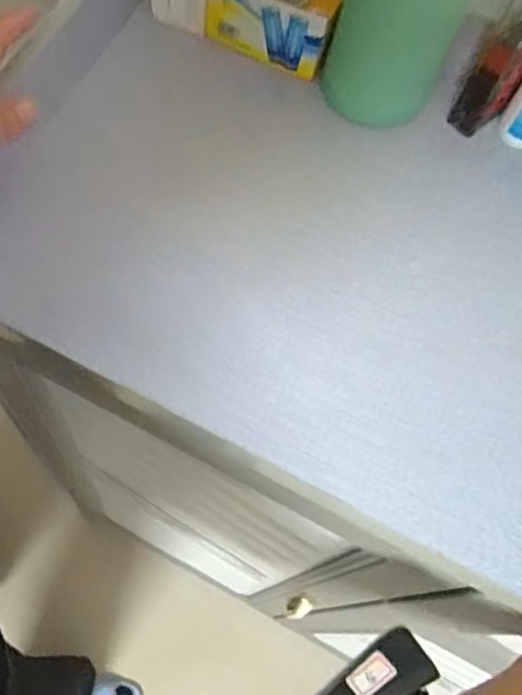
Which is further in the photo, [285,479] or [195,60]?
[195,60]

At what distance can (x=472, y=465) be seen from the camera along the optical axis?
0.387 metres

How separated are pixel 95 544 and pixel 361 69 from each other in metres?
1.049

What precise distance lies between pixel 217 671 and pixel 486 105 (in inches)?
40.60

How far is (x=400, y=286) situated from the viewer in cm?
43.4

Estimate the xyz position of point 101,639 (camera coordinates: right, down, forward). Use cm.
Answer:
(-31.3, 57.5, 116.0)

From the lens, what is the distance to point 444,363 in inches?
16.21

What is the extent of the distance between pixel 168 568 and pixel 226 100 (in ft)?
3.213

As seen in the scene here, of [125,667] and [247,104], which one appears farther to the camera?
[125,667]

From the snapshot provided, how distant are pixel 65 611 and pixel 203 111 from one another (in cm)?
103.9

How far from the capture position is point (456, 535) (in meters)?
0.365

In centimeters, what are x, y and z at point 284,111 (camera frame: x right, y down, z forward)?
(1.4, -16.7, 48.7)

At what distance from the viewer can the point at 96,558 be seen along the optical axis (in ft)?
4.004

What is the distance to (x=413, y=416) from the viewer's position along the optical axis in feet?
1.293

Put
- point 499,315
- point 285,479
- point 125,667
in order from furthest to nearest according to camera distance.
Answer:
point 125,667
point 499,315
point 285,479

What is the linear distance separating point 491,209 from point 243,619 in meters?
0.952

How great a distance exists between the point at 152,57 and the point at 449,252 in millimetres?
260

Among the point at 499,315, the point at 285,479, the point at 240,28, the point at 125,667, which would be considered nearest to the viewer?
the point at 285,479

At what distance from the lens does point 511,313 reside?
43.3cm

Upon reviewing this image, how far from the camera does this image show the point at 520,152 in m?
0.480

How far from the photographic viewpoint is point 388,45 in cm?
44.1

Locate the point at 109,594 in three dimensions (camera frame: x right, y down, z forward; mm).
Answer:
(-304, 499, 1200)

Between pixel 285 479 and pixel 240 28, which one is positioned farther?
pixel 240 28
